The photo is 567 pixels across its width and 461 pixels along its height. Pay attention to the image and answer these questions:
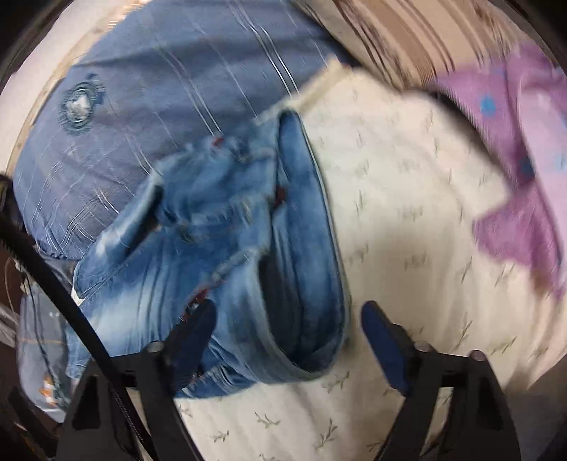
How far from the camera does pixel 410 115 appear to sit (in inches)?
9.14

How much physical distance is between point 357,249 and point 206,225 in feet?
0.564

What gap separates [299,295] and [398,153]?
7.72 inches

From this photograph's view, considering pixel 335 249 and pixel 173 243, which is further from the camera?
pixel 173 243

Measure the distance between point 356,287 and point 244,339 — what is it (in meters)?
0.097

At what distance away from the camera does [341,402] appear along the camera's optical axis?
0.131m

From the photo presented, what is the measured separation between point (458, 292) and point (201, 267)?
0.241 m

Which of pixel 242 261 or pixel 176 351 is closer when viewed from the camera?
pixel 176 351

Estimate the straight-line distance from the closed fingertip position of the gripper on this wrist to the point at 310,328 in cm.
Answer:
4.4

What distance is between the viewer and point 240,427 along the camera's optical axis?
0.464 ft

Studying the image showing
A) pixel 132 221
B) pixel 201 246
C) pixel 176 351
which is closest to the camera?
pixel 176 351

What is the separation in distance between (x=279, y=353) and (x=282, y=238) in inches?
4.38

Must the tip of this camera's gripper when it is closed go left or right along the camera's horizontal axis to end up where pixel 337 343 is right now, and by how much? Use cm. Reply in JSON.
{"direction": "right", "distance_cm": 3.4}

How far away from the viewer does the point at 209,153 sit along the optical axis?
11.85 inches

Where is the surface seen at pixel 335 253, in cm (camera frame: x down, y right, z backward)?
(0.9, 4.1, -17.8)

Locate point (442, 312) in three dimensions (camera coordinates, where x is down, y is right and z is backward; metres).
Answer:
(0.055, 0.123, -0.133)

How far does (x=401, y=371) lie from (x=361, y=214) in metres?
0.160

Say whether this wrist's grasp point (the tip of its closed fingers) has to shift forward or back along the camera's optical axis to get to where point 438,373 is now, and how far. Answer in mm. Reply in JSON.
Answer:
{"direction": "back", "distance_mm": 78}

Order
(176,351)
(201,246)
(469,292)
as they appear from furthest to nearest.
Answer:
(201,246) > (469,292) > (176,351)

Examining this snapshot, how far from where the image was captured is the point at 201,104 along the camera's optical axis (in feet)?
1.032

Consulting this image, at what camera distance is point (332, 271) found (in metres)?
0.170

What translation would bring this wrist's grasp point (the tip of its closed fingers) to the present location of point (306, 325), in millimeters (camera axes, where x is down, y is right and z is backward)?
(27, 14, -31)

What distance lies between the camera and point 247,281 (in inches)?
5.87

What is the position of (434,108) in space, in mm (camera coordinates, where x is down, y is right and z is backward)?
(-188, 206, -208)

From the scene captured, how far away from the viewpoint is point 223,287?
17.7cm

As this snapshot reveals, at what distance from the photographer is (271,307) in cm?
16.2
